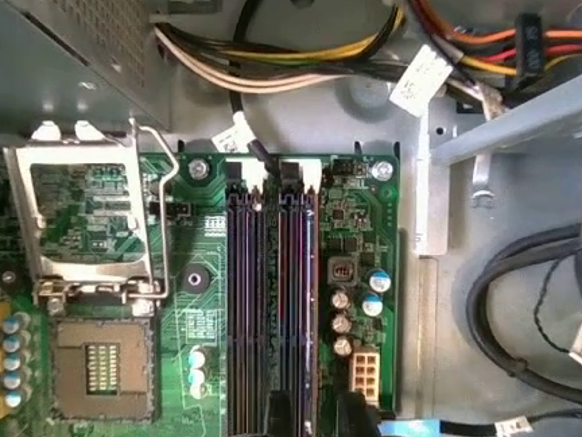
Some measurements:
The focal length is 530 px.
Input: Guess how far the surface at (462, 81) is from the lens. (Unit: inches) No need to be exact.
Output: 8
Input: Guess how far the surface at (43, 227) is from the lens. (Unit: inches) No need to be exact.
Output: 8
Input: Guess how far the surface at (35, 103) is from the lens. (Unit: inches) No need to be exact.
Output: 6
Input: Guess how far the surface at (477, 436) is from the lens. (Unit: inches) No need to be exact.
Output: 8
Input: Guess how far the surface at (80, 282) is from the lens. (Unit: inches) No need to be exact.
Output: 8
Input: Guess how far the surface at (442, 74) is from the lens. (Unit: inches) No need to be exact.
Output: 7
